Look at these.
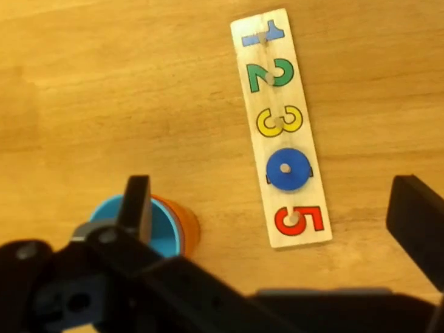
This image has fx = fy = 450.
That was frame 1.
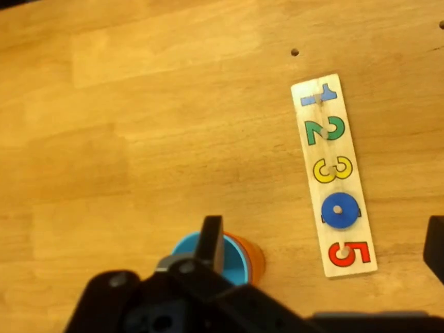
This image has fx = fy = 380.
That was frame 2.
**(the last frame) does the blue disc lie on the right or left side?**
right

